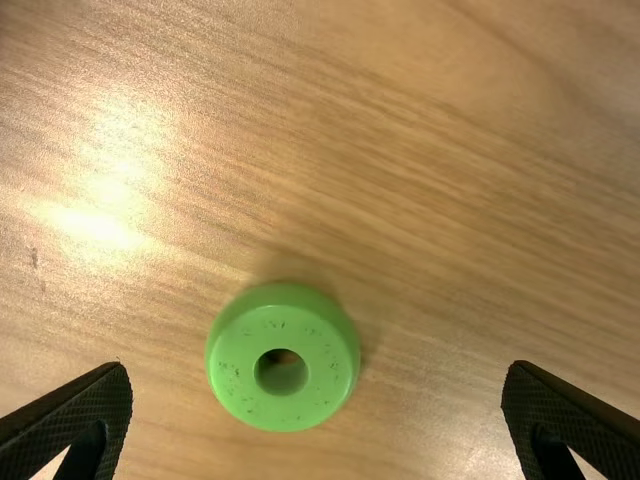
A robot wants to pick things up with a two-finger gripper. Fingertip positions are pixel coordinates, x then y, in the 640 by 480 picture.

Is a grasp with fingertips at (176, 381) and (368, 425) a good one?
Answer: No

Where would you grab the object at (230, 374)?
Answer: [[179, 328], [385, 359]]

